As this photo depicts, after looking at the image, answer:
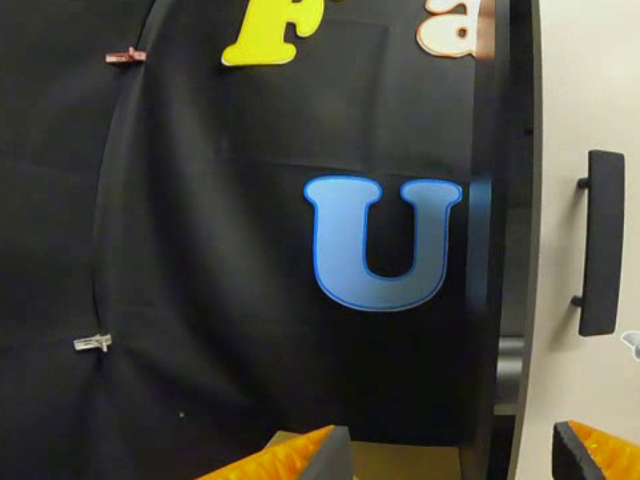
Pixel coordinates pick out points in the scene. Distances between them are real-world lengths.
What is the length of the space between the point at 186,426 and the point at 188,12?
1.16 metres

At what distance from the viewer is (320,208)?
87.8 cm

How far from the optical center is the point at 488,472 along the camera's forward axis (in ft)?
1.29

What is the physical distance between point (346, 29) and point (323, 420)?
102.2cm

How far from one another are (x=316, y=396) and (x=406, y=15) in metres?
1.02

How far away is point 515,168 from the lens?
35.5cm

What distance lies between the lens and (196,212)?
0.93 metres

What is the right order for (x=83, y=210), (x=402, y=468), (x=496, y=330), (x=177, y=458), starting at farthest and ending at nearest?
(x=177, y=458)
(x=83, y=210)
(x=402, y=468)
(x=496, y=330)

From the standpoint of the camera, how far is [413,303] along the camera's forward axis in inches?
33.54

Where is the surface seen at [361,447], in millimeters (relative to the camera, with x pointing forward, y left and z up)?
(848, -60, -523)

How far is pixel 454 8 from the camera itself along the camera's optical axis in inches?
33.77

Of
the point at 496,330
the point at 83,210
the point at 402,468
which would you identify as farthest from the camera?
the point at 83,210

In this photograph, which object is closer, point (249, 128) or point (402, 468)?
point (402, 468)

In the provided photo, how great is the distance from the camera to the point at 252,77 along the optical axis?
35.70 inches

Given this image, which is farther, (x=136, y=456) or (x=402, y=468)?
(x=136, y=456)

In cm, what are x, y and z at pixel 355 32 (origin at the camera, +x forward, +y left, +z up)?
(88.1, -5.2, 54.2)

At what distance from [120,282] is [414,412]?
741 millimetres

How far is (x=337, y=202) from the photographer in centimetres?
87.1

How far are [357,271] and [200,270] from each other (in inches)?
13.90

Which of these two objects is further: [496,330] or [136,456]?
[136,456]

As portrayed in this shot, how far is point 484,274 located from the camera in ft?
1.24

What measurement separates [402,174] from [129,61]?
750 millimetres

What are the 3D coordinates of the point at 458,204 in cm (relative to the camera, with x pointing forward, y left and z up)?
(82.3, -27.7, 8.3)
